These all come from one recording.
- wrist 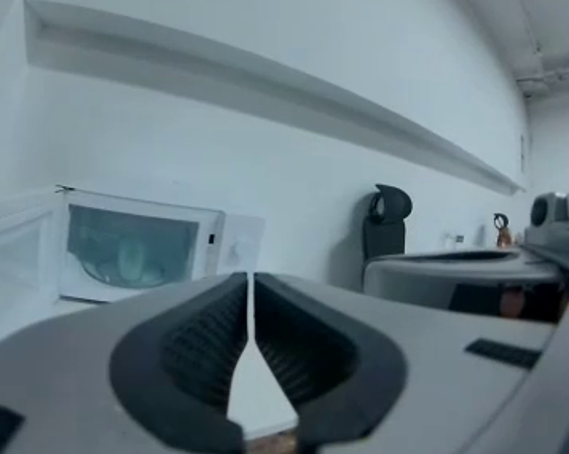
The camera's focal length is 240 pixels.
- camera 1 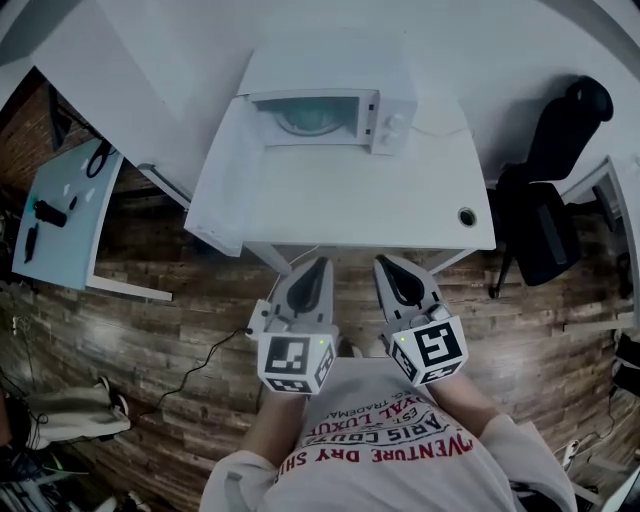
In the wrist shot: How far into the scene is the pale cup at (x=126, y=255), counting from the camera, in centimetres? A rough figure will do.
approx. 47 cm
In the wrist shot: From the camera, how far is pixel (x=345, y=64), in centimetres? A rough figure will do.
approx. 76 cm
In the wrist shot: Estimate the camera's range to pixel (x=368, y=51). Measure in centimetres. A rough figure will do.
approx. 81 cm
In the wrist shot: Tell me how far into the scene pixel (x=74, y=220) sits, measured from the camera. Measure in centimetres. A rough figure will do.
approx. 39 cm
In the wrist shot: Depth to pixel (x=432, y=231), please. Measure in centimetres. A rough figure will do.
approx. 160 cm
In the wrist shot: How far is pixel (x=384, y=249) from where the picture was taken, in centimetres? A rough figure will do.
approx. 111 cm
